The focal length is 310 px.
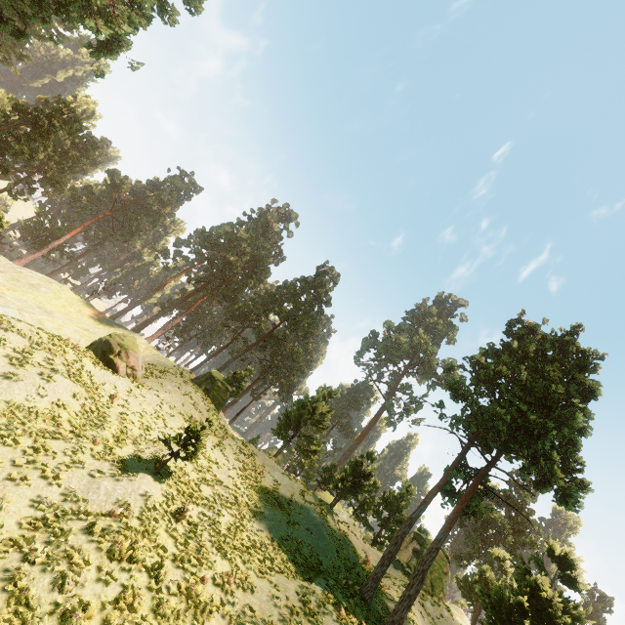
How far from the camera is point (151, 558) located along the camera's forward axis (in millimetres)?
11094

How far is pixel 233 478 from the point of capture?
65.5ft

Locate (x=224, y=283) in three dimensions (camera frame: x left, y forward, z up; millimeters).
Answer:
(16173, 57188, 5272)

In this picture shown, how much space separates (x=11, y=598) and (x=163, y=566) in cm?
414

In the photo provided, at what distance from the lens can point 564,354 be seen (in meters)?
23.6

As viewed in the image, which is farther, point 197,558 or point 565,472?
point 565,472

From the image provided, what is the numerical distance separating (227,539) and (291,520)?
7344 millimetres

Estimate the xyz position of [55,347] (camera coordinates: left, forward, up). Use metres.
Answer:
(15.71, 19.08, -2.12)

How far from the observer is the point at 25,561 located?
884 cm

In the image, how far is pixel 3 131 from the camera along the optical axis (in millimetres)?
35500

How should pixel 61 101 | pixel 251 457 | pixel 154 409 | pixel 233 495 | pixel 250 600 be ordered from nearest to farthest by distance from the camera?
pixel 250 600 < pixel 233 495 < pixel 154 409 < pixel 251 457 < pixel 61 101

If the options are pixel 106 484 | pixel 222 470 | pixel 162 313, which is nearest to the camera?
pixel 106 484

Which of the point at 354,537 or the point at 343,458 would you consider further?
the point at 343,458

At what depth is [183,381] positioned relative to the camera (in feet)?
103

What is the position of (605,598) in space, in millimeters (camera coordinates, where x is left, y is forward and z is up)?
(-49066, 52250, -47760)

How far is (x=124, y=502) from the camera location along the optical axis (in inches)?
503

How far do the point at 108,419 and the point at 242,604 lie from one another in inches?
468

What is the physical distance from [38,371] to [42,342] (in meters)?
2.75

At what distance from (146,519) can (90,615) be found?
416 centimetres

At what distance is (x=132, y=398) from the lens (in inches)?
847

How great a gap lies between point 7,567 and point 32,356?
12.0 m

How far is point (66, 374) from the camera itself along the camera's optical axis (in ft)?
58.2

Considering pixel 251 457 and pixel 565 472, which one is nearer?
pixel 565 472
